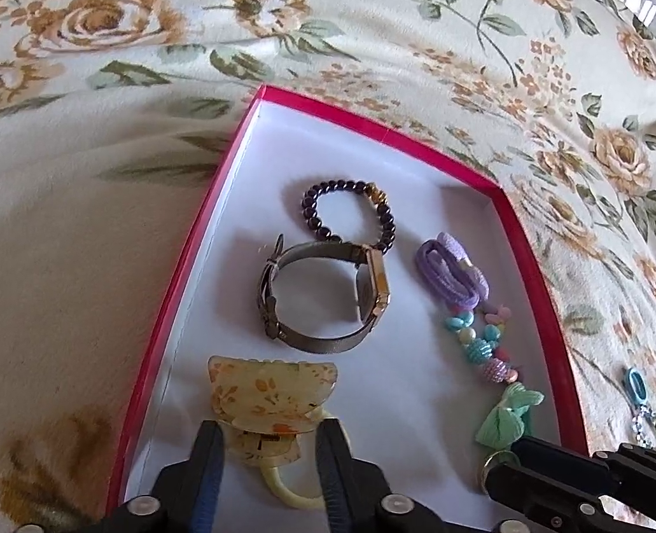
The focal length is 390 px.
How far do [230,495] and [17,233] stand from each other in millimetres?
173

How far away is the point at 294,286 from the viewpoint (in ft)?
0.60

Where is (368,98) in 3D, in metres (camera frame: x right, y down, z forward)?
(0.048, -0.185, 0.401)

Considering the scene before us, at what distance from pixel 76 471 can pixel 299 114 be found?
0.26 m

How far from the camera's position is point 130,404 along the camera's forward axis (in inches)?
3.78

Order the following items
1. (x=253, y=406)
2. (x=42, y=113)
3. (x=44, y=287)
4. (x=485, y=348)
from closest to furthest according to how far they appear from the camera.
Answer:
(x=253, y=406) → (x=44, y=287) → (x=485, y=348) → (x=42, y=113)

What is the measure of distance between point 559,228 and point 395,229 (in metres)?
0.24

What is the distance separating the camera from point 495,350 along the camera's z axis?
0.21 metres

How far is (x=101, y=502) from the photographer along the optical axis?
0.309 feet

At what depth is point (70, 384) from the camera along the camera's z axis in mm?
118

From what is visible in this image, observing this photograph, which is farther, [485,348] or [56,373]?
[485,348]

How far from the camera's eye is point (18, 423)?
0.10 metres

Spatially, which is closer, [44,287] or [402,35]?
[44,287]

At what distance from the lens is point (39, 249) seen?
0.16 metres

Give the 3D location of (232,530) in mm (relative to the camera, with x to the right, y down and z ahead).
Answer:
(-30, 87, 106)

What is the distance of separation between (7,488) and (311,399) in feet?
0.38

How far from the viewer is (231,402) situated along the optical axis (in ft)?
0.37

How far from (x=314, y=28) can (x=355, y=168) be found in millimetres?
283

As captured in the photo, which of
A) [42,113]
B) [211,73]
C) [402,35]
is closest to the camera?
[42,113]

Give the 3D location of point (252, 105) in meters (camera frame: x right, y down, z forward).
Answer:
(-0.044, -0.103, 0.231)

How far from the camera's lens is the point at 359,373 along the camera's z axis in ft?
0.55

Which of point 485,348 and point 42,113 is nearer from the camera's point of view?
point 485,348

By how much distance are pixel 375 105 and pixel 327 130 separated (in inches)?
5.59
